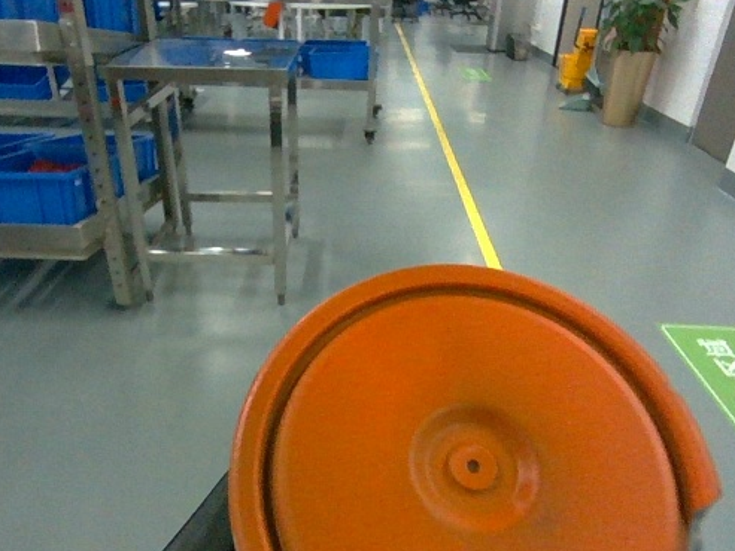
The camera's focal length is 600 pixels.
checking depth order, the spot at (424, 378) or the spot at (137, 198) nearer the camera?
the spot at (424, 378)

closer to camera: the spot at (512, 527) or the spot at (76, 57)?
the spot at (512, 527)

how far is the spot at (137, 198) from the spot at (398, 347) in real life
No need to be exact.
about 79 inches

